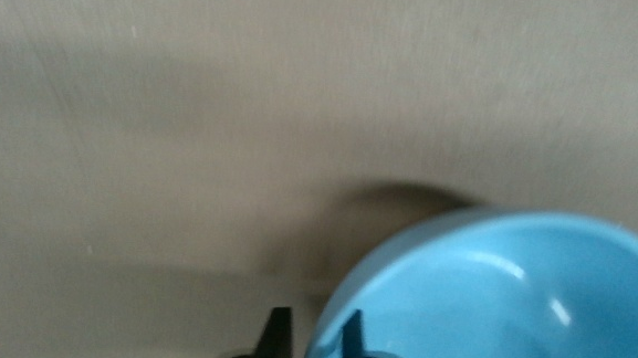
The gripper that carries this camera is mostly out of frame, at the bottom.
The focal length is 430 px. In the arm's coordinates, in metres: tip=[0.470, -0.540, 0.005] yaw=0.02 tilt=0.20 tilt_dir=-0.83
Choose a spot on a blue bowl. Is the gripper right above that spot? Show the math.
Blue bowl: at (561, 311)
Going straight down, the gripper lands at: (314, 351)
Error right in the image ≈ 0.105 m
Error up in the image ≈ 0.004 m
Image right, in the arm's axes = (cos(yaw), sin(yaw)) = (cos(0.02), sin(0.02)) = (1.000, 0.020)
Image up, in the arm's axes = (-sin(yaw), cos(yaw)) = (-0.020, 1.000)
Move = error right · image right + error up · image up = 0.105 · (1.000, 0.020) + 0.004 · (-0.020, 1.000) = (0.105, 0.006) m
Target = tip + move = (0.470, -0.540) + (0.105, 0.006) = (0.575, -0.534) m
Distance to move = √(0.105² + 0.006²) = 0.105 m
Lined up (within 0.02 m)? 0.105 ≥ 0.02, so no
